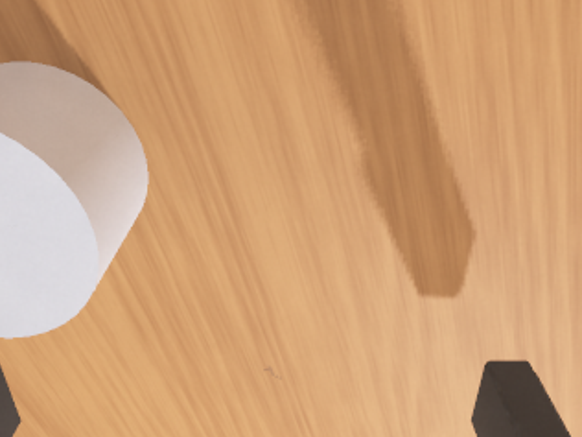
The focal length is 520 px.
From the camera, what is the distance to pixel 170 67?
98mm

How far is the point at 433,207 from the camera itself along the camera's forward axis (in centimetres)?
11.0

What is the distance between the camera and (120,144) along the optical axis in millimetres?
96

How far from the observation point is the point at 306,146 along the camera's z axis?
0.342ft

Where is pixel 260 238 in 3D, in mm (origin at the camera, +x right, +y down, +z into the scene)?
(-7, 5, 115)

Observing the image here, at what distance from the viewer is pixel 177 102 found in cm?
10.1

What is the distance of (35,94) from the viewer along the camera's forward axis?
0.086 meters

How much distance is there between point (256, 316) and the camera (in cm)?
12.6

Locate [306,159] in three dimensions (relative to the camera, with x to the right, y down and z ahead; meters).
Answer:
(0.003, -0.012, 0.106)

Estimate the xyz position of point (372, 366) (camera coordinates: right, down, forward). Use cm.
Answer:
(2.1, 3.8, 13.3)

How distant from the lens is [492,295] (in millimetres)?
121

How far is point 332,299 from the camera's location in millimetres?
123
